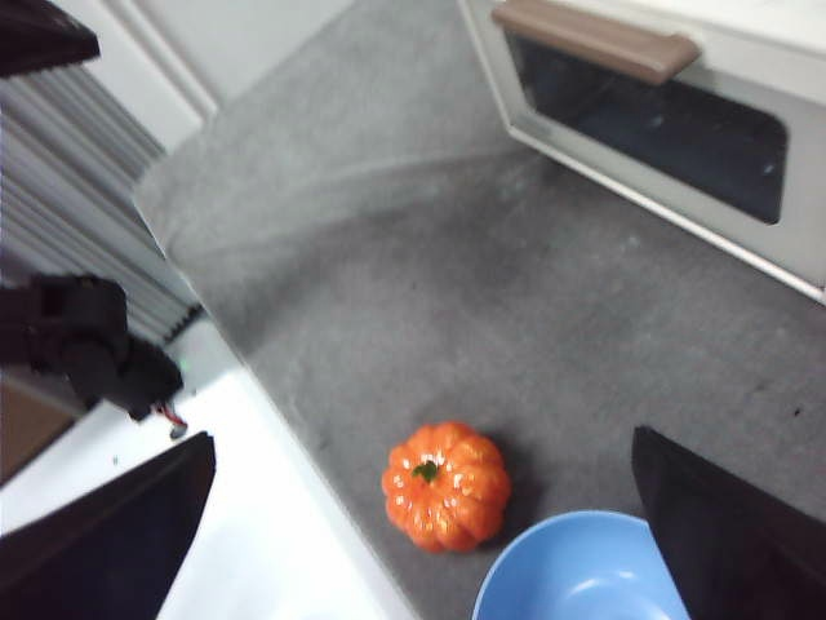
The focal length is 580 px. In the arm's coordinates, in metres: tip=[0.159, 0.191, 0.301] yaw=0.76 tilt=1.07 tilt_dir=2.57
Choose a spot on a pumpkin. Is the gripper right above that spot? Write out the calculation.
Pumpkin: pixel (445, 485)
Spot straight below the gripper: below the picture
Gap right in the picture ≈ -0.079 m
Gap up in the picture ≈ 0.079 m
Picture right, in the arm's axes = (cos(yaw), sin(yaw)) = (cos(0.76), sin(0.76)) = (0.725, 0.689)
Picture up, in the arm's axes = (-sin(yaw), cos(yaw)) = (-0.689, 0.725)
Move = gap right * picture right + gap up * picture up = -0.079 * (0.725, 0.689) + 0.079 * (-0.689, 0.725) = (-0.112, 0.003) m
Goal = tip + move = (0.159, 0.191) + (-0.112, 0.003) = (0.047, 0.194) m
Distance to move = sqrt((-0.112)^2 + 0.003^2) = 0.112 m
Lined up (within 0.02 m)? 0.112 >= 0.02, so no
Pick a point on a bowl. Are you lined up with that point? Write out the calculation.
Bowl: pixel (581, 568)
Spot straight below the gripper: below the picture
Gap right in the picture ≈ -0.011 m
Gap up in the picture ≈ 0.034 m
Picture right, in the arm's axes = (cos(yaw), sin(yaw)) = (cos(0.76), sin(0.76)) = (0.725, 0.689)
Picture up, in the arm's axes = (-sin(yaw), cos(yaw)) = (-0.689, 0.725)
Move = gap right * picture right + gap up * picture up = -0.011 * (0.725, 0.689) + 0.034 * (-0.689, 0.725) = (-0.031, 0.017) m
Goal = tip + move = (0.159, 0.191) + (-0.031, 0.017) = (0.128, 0.208) m
Distance to move = sqrt((-0.031)^2 + 0.017^2) = 0.035 m
Lined up (within 0.02 m)? 0.035 >= 0.02, so no
